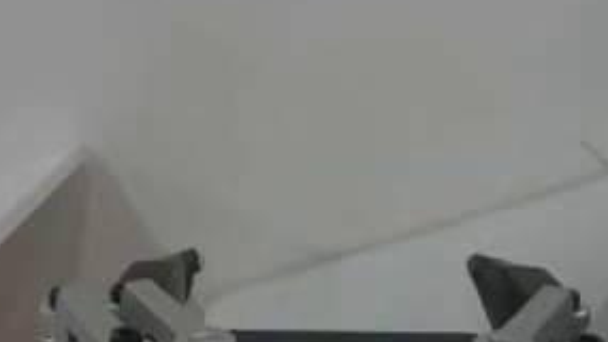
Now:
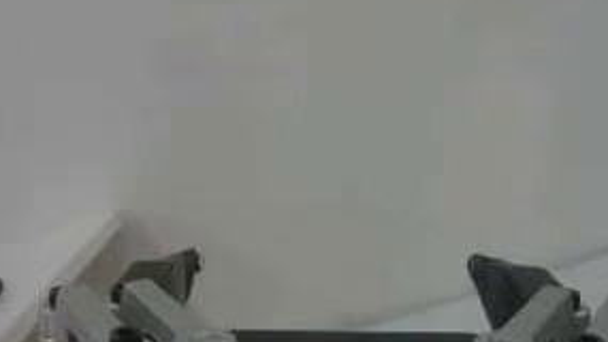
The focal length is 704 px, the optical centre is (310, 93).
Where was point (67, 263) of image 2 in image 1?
[26, 196]
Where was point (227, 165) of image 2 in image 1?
[188, 101]
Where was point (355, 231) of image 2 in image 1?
[318, 167]
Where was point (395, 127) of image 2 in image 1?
[359, 60]
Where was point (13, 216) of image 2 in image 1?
out of view
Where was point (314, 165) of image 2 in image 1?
[277, 100]
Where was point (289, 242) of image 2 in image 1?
[252, 178]
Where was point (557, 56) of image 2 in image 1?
out of view
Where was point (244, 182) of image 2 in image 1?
[206, 118]
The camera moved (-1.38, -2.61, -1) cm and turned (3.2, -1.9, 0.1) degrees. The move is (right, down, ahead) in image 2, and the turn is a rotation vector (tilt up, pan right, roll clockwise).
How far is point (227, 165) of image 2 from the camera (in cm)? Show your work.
Same point in image 1: (188, 101)
Lens distortion: small
Corrected for the turn = (188, 101) rotated by (-3.2, 1.9, -0.1) degrees = (212, 140)
Parallax in y = 140 - 165 = -25 px
Pixels from centre = 140 - 93 = 47 px
Depth = (focal length × move down - pixels from centre × move ahead) / parallax = (704 × (-2.61) - 47 × (-1)) / (-25) = (-1837.44 - (-47)) / (-25) = -1790.44 / (-25) = 71.6 cm
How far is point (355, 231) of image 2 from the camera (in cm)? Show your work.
Same point in image 1: (318, 167)
Lens distortion: small
Corrected for the turn = (318, 167) rotated by (-3.2, 1.9, -0.1) degrees = (342, 207)
Parallax in y = 207 - 231 = -24 px
Pixels from centre = 207 - 93 = 114 px
Depth = (focal length × move down - pixels from centre × move ahead) / parallax = (704 × (-2.61) - 114 × (-1)) / (-24) = (-1837.44 - (-114)) / (-24) = -1723.44 / (-24) = 71.8 cm
